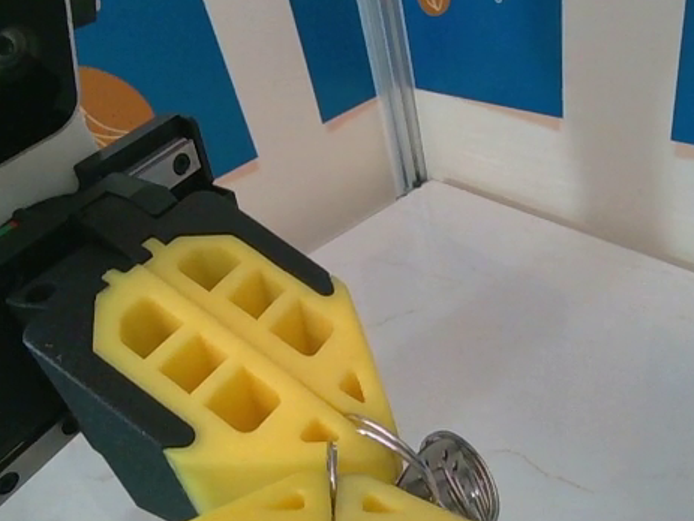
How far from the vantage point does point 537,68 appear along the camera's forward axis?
2.211 feet

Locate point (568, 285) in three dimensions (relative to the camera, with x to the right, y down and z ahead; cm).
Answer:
(23.9, 2.7, 64.0)

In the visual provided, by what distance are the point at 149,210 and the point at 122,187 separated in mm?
11

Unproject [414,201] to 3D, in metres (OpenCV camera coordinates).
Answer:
(0.097, -0.085, 0.866)

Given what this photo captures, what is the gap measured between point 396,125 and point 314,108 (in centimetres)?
14.0

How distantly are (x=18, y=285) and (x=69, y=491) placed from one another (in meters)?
0.529

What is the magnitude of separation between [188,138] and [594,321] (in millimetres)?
525

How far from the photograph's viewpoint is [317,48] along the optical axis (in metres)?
0.785

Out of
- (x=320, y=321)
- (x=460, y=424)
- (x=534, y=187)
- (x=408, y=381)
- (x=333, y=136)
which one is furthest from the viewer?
(x=333, y=136)

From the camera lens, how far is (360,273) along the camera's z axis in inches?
29.33

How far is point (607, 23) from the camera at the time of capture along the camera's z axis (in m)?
0.581

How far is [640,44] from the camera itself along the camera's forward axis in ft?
1.855

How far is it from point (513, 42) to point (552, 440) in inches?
17.38

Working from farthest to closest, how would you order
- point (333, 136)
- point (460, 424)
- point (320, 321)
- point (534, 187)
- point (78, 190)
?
1. point (333, 136)
2. point (534, 187)
3. point (460, 424)
4. point (78, 190)
5. point (320, 321)

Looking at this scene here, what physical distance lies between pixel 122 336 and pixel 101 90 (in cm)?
61.5

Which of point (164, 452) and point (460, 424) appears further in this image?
point (460, 424)

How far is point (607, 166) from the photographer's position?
2.166 feet

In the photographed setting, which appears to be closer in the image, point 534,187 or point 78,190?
point 78,190

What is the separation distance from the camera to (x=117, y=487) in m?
0.542

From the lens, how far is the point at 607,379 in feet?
1.731

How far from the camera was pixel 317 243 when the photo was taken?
897mm

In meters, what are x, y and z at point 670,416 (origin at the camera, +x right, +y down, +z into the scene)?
(0.266, 0.129, 0.482)
